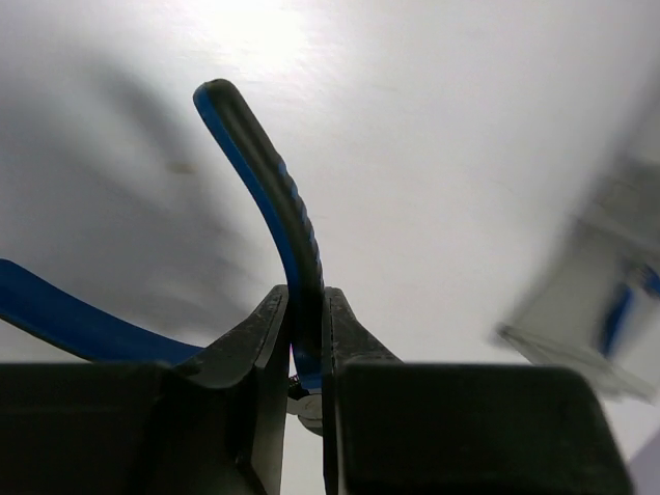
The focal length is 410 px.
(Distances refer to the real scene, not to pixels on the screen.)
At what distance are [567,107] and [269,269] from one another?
0.222 m

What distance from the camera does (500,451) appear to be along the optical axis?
0.030m

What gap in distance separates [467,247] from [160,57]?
21.9 centimetres

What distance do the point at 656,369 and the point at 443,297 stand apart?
50.1cm

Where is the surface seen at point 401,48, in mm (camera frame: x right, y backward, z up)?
(35, -199, 97)

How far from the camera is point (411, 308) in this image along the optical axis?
0.934 feet

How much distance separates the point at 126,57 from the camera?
5.92 inches

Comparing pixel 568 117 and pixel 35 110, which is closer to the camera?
pixel 35 110

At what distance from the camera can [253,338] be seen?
9.3 centimetres

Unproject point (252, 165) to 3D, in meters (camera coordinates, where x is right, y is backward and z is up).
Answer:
(-0.018, -0.097, 0.019)

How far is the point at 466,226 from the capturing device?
0.900 ft

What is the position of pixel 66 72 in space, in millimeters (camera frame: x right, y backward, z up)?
(-95, -144, 63)

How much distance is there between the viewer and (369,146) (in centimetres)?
21.5

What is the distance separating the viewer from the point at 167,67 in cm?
15.8

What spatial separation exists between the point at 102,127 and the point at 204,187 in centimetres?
4.7

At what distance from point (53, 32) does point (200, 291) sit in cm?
12.1

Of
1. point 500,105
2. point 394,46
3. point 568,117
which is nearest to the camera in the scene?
point 394,46

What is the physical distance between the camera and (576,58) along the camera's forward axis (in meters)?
0.254

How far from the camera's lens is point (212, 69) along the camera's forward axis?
0.165m

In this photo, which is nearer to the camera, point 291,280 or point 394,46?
point 291,280

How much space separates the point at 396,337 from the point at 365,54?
0.187 metres

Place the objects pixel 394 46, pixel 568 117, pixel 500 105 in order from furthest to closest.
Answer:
pixel 568 117 > pixel 500 105 > pixel 394 46

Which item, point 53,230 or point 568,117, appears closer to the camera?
point 53,230
